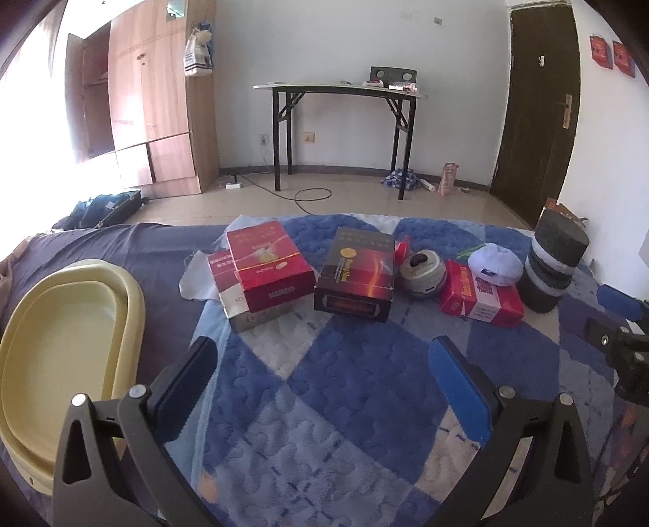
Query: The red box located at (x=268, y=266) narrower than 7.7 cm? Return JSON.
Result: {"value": true}
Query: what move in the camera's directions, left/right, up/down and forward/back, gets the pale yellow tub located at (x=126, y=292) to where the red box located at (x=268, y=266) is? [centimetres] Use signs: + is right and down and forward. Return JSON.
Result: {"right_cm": 16, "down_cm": -3, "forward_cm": 0}
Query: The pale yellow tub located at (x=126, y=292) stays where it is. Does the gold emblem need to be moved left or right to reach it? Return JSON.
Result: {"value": "left"}
